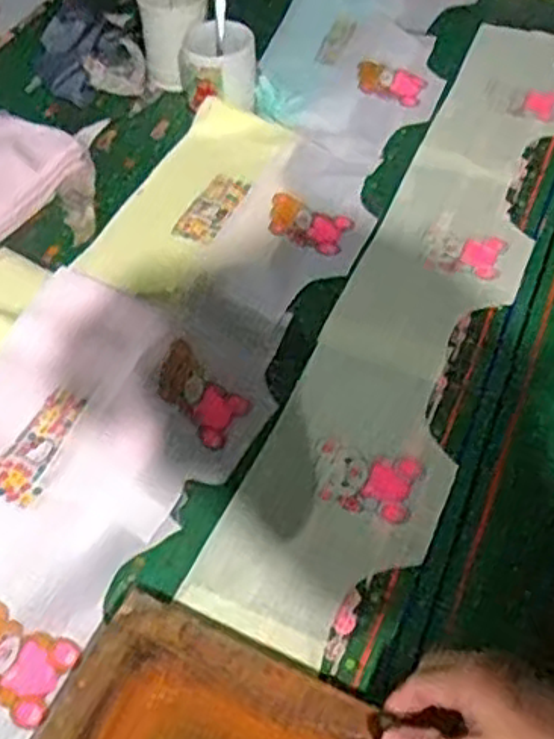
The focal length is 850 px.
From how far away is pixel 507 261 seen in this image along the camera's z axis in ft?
2.65

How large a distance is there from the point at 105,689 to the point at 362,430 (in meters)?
0.28

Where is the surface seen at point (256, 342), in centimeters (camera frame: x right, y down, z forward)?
(-1.8, -2.4, 76.0)

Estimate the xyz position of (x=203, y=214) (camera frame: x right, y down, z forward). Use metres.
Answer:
(-0.074, -0.156, 0.843)

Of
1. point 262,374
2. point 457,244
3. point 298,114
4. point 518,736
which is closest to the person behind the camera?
point 518,736

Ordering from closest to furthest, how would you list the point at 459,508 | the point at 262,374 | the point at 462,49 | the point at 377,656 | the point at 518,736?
1. the point at 518,736
2. the point at 377,656
3. the point at 459,508
4. the point at 262,374
5. the point at 462,49

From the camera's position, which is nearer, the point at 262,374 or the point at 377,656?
the point at 377,656

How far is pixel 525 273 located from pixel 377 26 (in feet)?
1.41

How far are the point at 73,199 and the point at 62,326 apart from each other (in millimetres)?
232

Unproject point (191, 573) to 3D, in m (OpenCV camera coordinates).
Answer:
(-0.063, 0.149, 0.633)

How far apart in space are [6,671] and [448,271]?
20.30 inches

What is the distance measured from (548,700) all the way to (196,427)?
1.091 feet

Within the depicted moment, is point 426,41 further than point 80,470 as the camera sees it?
Yes

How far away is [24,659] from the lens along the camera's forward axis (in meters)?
0.58

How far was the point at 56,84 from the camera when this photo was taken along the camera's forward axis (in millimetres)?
999

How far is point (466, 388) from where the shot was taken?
72.6 centimetres

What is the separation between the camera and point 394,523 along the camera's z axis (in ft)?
2.12

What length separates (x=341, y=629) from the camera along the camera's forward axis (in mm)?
603

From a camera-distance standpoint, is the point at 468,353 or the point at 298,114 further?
the point at 298,114

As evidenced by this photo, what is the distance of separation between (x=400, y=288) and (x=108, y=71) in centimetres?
47.3

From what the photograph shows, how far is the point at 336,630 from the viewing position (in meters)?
0.60

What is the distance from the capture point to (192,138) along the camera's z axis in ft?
2.90

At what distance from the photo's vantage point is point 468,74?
3.369 ft
